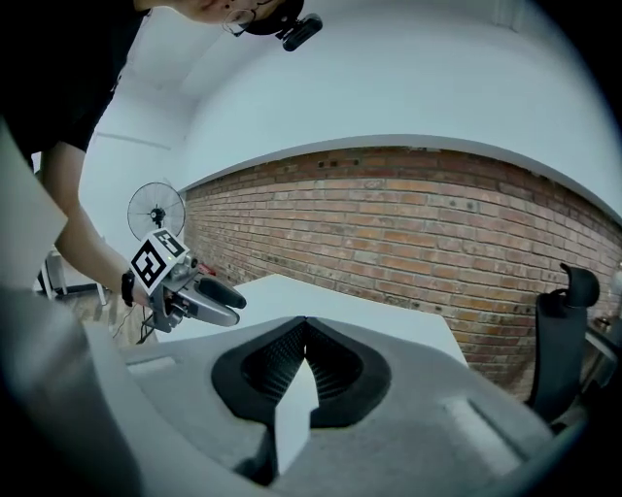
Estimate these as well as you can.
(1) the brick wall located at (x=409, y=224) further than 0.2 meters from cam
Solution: Yes
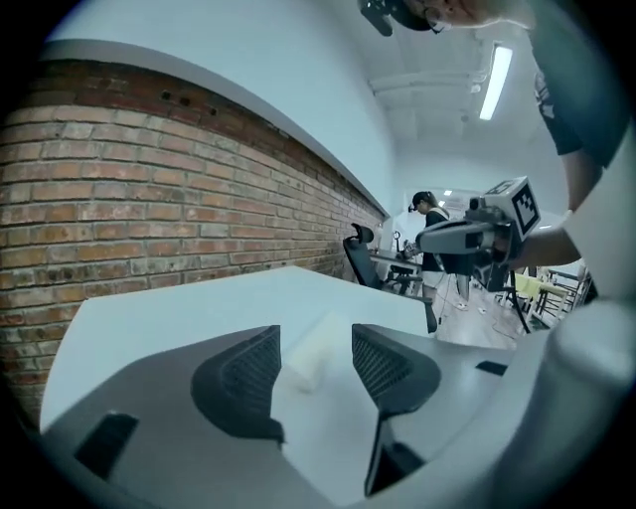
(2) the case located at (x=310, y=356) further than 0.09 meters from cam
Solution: Yes
